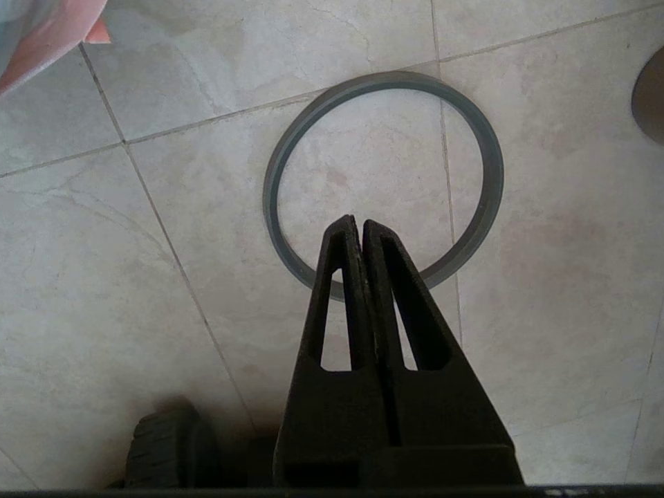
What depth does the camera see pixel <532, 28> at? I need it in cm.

42.4 cm

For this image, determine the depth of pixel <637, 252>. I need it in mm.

591 mm

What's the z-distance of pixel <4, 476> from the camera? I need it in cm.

58.2 cm

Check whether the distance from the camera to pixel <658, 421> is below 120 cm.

yes

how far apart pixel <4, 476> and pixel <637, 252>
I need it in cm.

88.9 cm

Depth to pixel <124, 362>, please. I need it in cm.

52.7 cm

